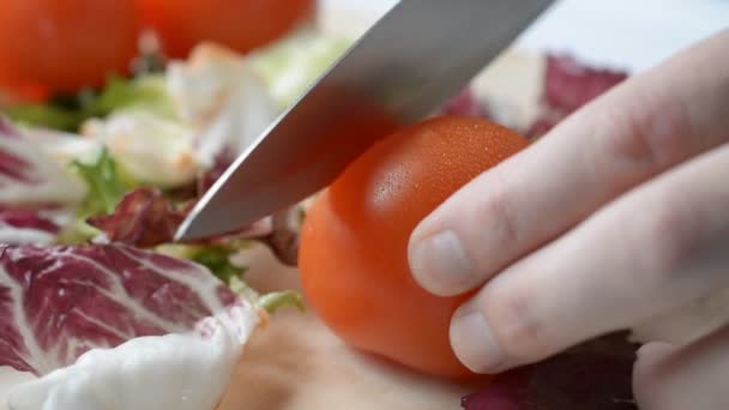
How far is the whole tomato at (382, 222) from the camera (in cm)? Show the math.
Edge pixels: (465, 115), (405, 365)
True span ~ 4.9 cm
Span in the image = sqrt((465 - 405)**2 + (365 - 115)**2) = 257 px
Focal length ~ 1310 px
Distance = focal length * true span / span in the image = 1310 * 4.9 / 257 = 25.0 cm
